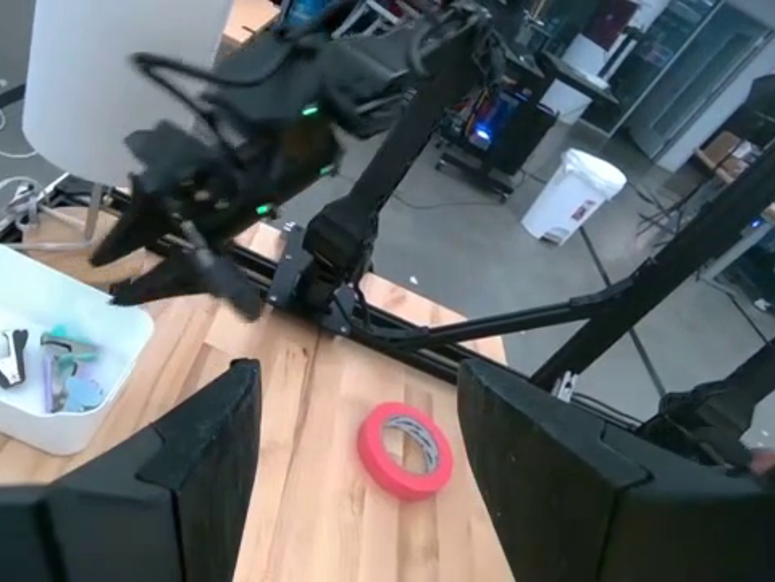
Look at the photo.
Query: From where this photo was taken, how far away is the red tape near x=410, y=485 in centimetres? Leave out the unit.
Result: 58.3
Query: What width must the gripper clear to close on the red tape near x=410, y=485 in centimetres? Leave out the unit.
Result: 11.5
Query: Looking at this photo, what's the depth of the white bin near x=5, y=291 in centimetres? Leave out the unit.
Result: 52.8
